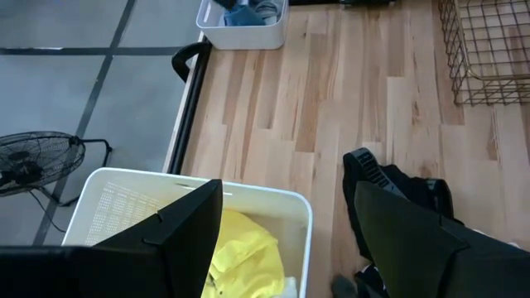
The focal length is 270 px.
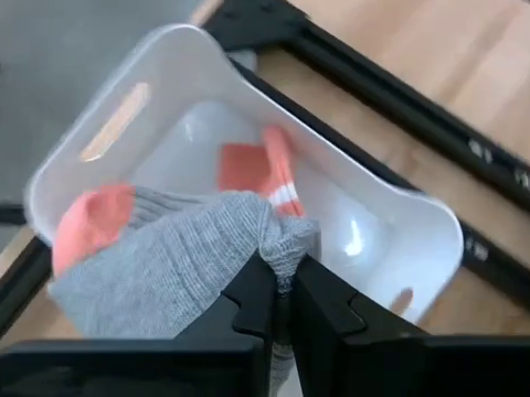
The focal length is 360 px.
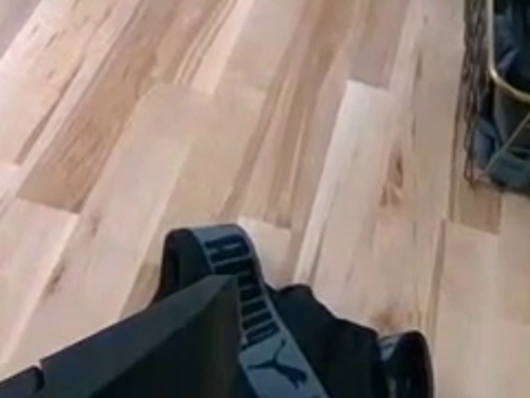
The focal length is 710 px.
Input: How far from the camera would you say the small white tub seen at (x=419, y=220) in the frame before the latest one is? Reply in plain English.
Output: Its depth is about 19.5 centimetres.
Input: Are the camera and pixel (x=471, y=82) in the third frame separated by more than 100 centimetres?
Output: nope
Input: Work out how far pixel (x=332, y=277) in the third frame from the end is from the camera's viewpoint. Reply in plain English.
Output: It's 45.0 centimetres away.
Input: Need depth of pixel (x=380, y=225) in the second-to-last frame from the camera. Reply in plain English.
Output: 25.1 centimetres from the camera.
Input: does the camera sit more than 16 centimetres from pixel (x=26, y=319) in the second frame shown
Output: yep
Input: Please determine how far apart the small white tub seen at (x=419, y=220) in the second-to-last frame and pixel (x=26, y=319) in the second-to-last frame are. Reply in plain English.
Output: About 28.1 centimetres.
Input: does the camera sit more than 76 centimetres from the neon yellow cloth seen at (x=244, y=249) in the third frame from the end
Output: nope
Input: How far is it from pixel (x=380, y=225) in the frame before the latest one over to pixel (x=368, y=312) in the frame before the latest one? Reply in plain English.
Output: Close to 19.4 centimetres.
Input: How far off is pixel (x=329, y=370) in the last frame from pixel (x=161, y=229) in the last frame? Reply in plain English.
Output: Looks like 14.9 centimetres.
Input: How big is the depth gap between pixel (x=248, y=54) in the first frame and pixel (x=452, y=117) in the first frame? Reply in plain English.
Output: Close to 14.7 centimetres.
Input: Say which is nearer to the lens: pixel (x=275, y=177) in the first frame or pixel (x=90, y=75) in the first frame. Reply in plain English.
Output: That would be pixel (x=275, y=177) in the first frame.
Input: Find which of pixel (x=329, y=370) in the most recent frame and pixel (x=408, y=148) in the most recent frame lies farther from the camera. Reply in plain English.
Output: Pixel (x=408, y=148) in the most recent frame lies farther out.
